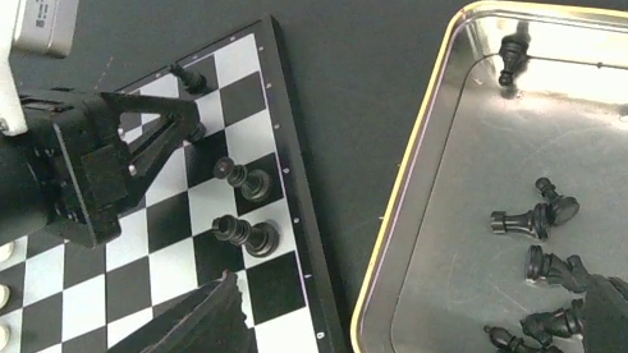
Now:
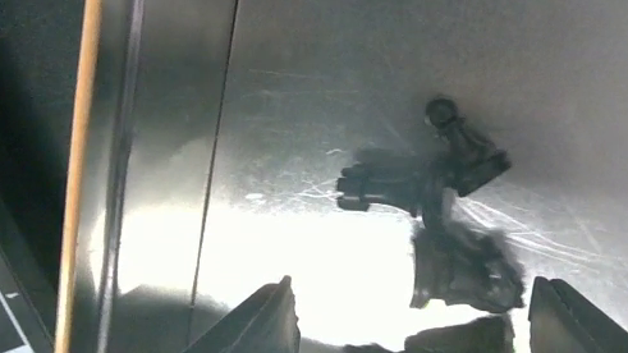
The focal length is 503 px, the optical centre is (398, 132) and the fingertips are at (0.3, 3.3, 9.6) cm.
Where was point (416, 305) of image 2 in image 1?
[530, 276]
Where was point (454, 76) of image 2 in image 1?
[549, 171]
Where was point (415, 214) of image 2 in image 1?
[531, 229]
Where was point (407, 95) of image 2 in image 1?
[525, 180]
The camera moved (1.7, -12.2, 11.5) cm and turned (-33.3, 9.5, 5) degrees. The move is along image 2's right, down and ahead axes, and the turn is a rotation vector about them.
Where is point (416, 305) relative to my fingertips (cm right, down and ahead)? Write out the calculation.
Same point in image 1: (530, 276)
Lens distortion: small
Corrected for the turn = (530, 276) rotated by (33.3, -9.5, -5) degrees = (441, -33)
Parallax in y = -33 - 305 = -338 px
Pixels from centre = -33 - 132 = -165 px
Depth = (focal length · move down - pixels from centre · move ahead) / parallax = (503 · (-12.2) - (-165) · 11.5) / (-338) = (-6136.6 - (-1897.5)) / (-338) = -4239.1 / (-338) = 12.5 cm
Right of the camera = (x - centre x) · depth / focal length = (416 - 398) · 12.5 / 503 = 0.4 cm
Down from the camera = (y - centre y) · depth / focal length = (305 - 132) · 12.5 / 503 = 4.3 cm
Offset = (right, down, depth) - fingertips = (0.4, 4.3, 12.5) - (0.3, 3.3, 9.6) = (0.1, 1.0, 2.9) cm
Is that point where the fingertips would close? no
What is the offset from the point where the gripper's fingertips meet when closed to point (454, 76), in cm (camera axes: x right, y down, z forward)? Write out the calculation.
Same point in image 1: (549, 171)
Lens distortion: small
Corrected for the turn = (549, 171) rotated by (33.3, -9.5, -5) degrees = (463, -153)
Parallax in y = -153 - 76 = -229 px
Pixels from centre = -153 - 132 = -285 px
Depth = (focal length · move down - pixels from centre · move ahead) / parallax = (503 · (-12.2) - (-285) · 11.5) / (-229) = (-6136.6 - (-3277.5)) / (-229) = -2859.1 / (-229) = 12.5 cm
Right of the camera = (x - centre x) · depth / focal length = (454 - 398) · 12.5 / 503 = 1.4 cm
Down from the camera = (y - centre y) · depth / focal length = (76 - 132) · 12.5 / 503 = -1.4 cm
Offset = (right, down, depth) - fingertips = (1.4, -1.4, 12.5) - (0.3, 3.3, 9.6) = (1.1, -4.7, 2.9) cm
Is that point where the fingertips would close? no
